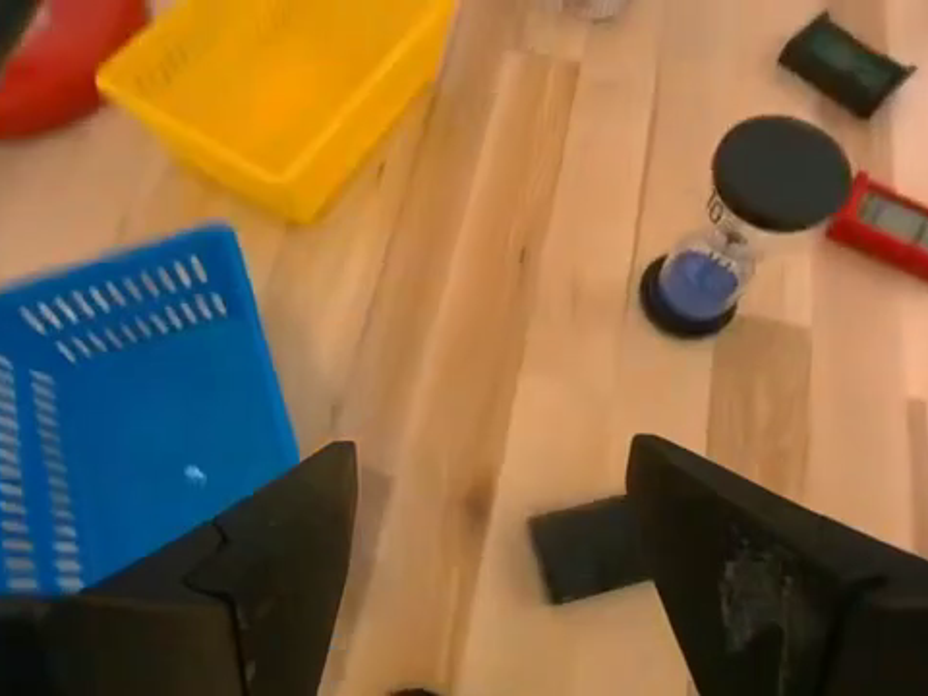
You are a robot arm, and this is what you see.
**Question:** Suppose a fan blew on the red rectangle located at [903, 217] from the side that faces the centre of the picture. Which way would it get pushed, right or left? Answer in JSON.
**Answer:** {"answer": "right"}

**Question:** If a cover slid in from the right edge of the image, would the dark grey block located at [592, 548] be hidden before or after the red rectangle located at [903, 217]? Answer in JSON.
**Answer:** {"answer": "after"}

